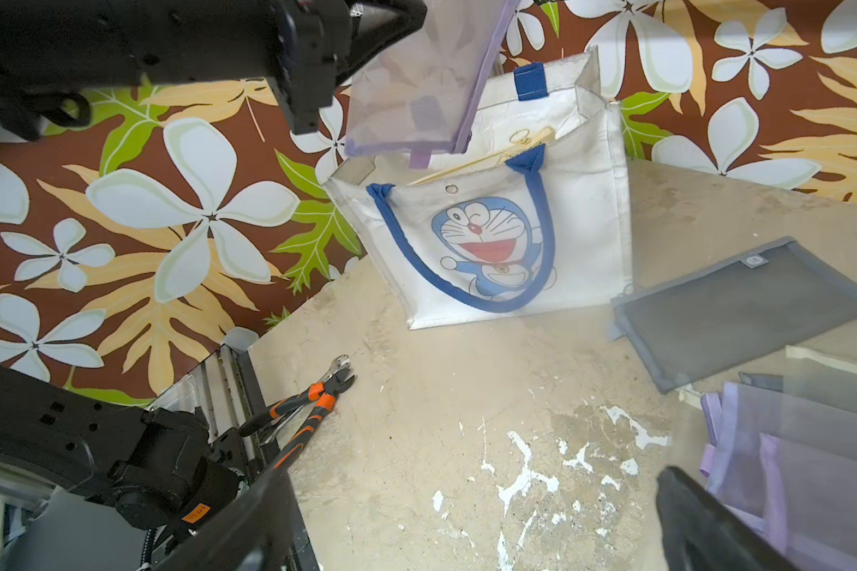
If the camera wanted to lean toward the grey pouch seen at (705, 323), which way would it lean, right or left?
(1) right
(2) left
Answer: 1
Would at least one of these be false in the camera view: 'the grey pouch seen at (705, 323) is left of the gripper', 'the gripper is right of the grey pouch seen at (705, 323)'?
(1) no
(2) yes
Answer: 2
